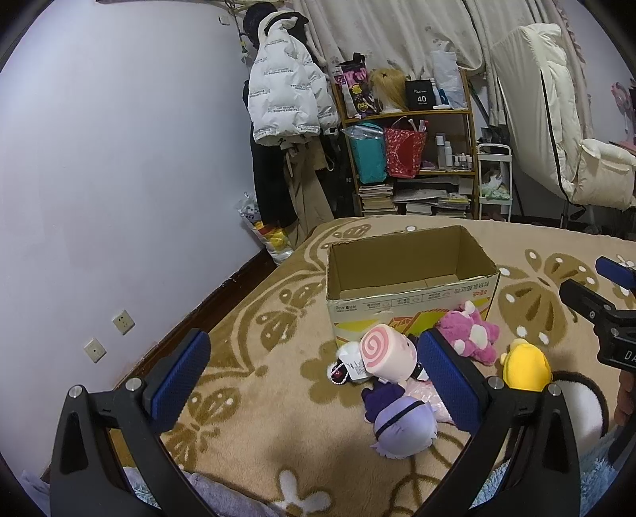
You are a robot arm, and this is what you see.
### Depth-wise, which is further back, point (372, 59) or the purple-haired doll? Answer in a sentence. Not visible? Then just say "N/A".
Point (372, 59) lies farther out.

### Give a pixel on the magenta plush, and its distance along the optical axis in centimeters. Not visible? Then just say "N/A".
(471, 332), 26.6 centimeters

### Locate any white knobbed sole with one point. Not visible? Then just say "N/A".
N/A

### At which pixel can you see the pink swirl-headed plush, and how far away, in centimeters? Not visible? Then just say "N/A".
(388, 352), 26.3 centimeters

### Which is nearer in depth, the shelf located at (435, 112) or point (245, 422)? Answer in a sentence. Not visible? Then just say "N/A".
It's point (245, 422).

